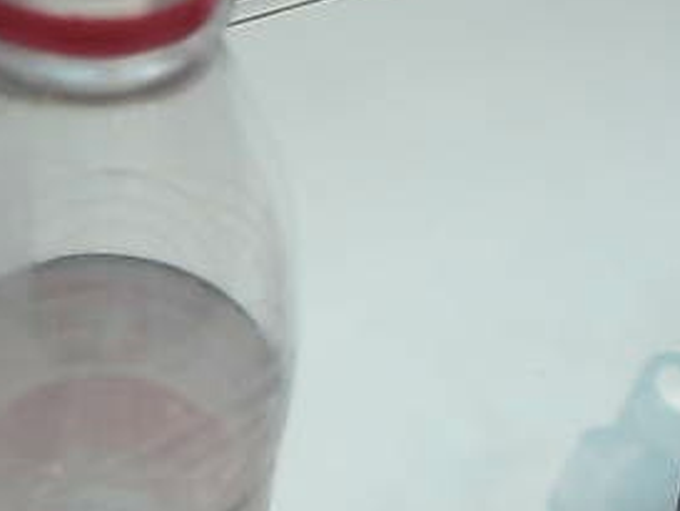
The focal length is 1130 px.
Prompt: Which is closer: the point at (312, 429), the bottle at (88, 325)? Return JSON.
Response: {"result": "bottle at (88, 325)"}

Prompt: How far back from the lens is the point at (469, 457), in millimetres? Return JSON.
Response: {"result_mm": 350}

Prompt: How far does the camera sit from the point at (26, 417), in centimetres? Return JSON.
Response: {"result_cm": 15.6}

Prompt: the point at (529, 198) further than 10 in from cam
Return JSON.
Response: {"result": true}

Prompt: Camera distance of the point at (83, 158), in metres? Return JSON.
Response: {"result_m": 0.139}

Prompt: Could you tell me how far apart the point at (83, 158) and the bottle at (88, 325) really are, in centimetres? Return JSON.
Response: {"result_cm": 2.4}

